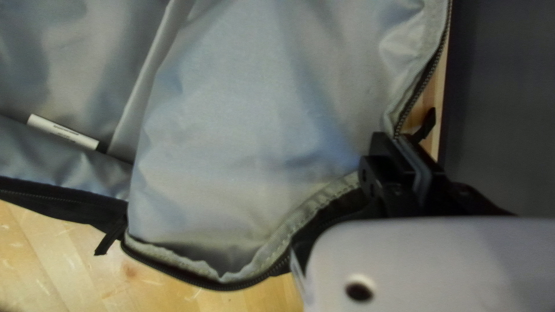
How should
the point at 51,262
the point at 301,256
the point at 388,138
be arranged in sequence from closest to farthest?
the point at 301,256 < the point at 388,138 < the point at 51,262

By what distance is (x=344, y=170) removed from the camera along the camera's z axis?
164mm

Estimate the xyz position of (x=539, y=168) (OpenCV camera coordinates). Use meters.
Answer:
(0.334, 0.022, 0.383)

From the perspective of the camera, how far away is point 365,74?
0.151m

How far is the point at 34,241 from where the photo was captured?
0.878ft

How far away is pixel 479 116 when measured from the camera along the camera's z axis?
1.434 feet

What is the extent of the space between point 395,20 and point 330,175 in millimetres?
83

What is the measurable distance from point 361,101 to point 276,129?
1.77 inches

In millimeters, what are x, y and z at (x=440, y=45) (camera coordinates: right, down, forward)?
(80, -51, 147)

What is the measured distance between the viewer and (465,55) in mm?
431

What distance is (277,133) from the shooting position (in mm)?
158

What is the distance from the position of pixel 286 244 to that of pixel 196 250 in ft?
0.180

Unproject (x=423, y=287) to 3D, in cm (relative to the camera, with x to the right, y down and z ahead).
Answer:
(3.2, 2.9, 6.4)

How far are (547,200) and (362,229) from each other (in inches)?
17.47

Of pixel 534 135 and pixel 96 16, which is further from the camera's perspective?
pixel 534 135

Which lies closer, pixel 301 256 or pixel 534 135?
pixel 301 256

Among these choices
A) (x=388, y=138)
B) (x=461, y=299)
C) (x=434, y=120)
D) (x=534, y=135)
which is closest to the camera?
(x=461, y=299)

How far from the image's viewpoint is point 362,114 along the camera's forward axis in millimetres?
157

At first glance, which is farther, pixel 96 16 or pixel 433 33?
pixel 96 16

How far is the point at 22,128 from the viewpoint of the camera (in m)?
0.215

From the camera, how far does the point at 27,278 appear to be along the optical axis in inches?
10.79

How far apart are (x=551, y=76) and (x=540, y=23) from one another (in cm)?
6.5

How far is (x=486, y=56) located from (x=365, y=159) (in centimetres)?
39.1
